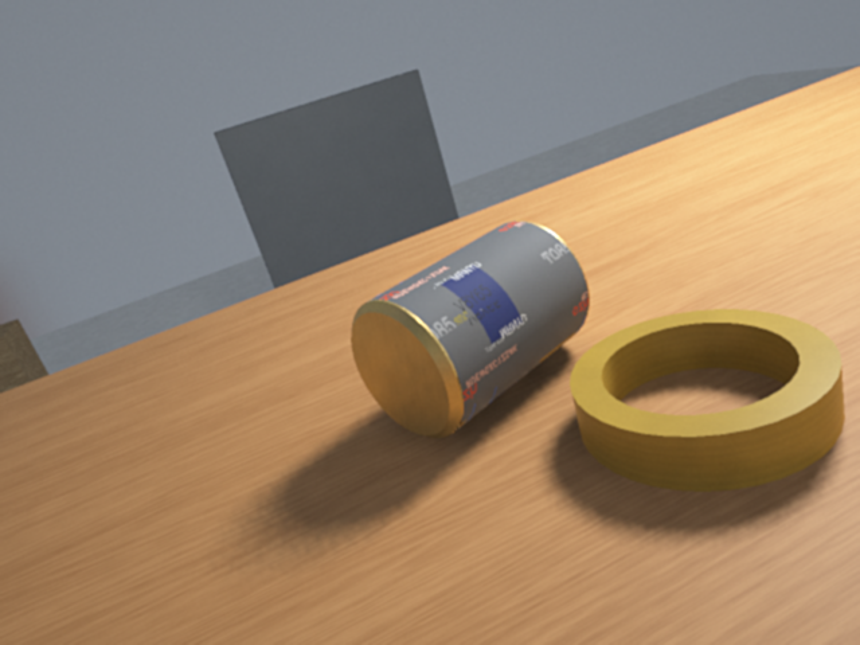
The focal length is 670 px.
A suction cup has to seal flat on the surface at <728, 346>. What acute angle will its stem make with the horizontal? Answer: 0 deg
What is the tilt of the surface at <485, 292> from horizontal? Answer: 48 deg
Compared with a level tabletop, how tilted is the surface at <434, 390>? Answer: 90 deg
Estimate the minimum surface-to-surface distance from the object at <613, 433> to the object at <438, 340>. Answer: 2.5 cm
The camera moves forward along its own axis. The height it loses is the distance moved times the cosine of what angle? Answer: 69 deg
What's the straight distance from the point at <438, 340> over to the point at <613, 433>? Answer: 8.1 cm
